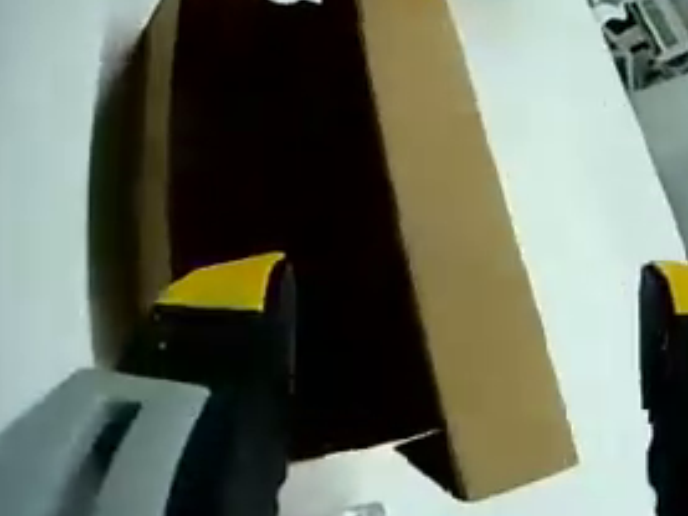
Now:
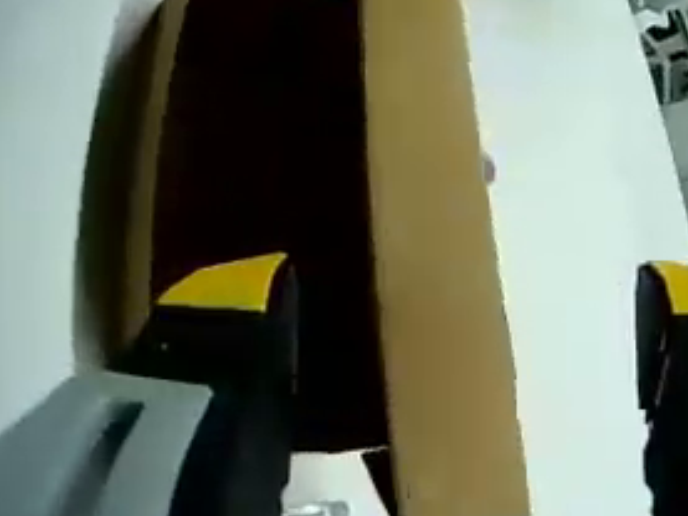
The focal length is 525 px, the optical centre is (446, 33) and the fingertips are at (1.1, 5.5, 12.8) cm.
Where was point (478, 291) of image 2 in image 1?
[506, 276]
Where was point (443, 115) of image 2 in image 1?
[449, 106]
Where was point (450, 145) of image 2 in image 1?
[460, 134]
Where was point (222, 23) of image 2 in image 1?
[209, 42]
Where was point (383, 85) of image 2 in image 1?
[388, 82]
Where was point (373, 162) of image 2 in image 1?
[390, 155]
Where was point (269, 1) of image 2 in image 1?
[252, 17]
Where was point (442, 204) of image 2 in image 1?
[462, 193]
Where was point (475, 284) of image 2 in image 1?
[503, 269]
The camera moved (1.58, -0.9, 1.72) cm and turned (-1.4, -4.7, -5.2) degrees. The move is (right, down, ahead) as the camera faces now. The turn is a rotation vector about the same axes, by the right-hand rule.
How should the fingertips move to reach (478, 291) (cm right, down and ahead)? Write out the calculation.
In image 1: (506, 276)
Lens distortion: too large to triangulate
Depth by eye: about 14.4 cm
Right of the camera: about 0.9 cm
Down from the camera: about 7.8 cm
Offset = (right, down, depth) - fingertips = (0.9, 7.8, 14.4) - (1.1, 5.5, 12.8) = (-0.2, 2.3, 1.6) cm
Between the fingers? no
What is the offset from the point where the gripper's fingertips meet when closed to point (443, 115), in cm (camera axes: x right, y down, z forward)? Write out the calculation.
In image 1: (449, 106)
Lens distortion: small
Corrected for the turn = (449, 106) rotated by (1.4, 4.7, 5.2) degrees = (486, 95)
Shift in x = 486 - 443 = 43 px
Pixels from centre = 486 - 446 = 40 px
Depth = (focal length * move right - pixels from centre * move ahead) / shift = (525 * 1.58 - 40 * 1.72) / 43 = (829.5 - 68.8) / 43 = 760.7 / 43 = 17.7 cm
Right of the camera = (x - centre x) * depth / focal length = (443 - 446) * 17.7 / 525 = -0.1 cm
Down from the camera = (y - centre y) * depth / focal length = (115 - 33) * 17.7 / 525 = 2.8 cm
Offset = (right, down, depth) - fingertips = (-0.1, 2.8, 17.7) - (1.1, 5.5, 12.8) = (-1.2, -2.7, 4.9) cm
Between the fingers? no
